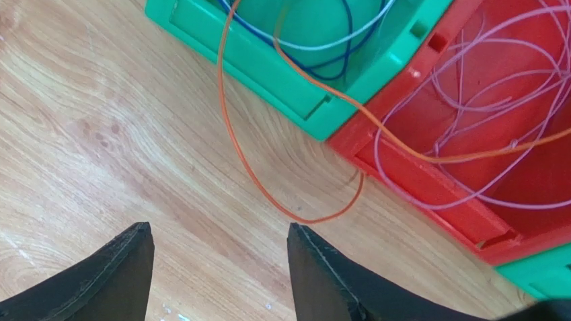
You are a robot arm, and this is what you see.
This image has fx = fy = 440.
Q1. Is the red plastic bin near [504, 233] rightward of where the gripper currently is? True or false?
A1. True.

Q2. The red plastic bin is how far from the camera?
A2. 0.23 meters.

